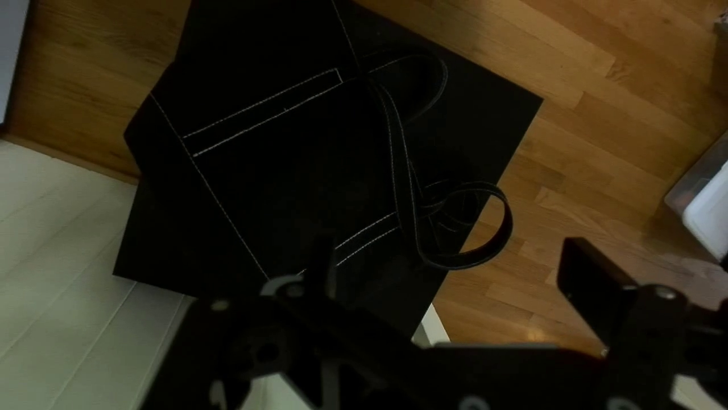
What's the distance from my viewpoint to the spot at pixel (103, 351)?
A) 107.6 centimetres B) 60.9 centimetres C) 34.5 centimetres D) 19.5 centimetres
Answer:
B) 60.9 centimetres
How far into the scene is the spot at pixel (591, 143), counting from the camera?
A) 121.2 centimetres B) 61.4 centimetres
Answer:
A) 121.2 centimetres
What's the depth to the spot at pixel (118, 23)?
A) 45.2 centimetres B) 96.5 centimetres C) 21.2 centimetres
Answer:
B) 96.5 centimetres
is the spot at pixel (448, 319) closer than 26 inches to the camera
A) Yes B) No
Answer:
B) No
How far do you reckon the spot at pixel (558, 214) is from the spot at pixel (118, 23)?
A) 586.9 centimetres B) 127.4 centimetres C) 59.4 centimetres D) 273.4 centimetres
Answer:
B) 127.4 centimetres
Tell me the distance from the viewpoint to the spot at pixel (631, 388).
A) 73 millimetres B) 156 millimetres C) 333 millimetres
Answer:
A) 73 millimetres
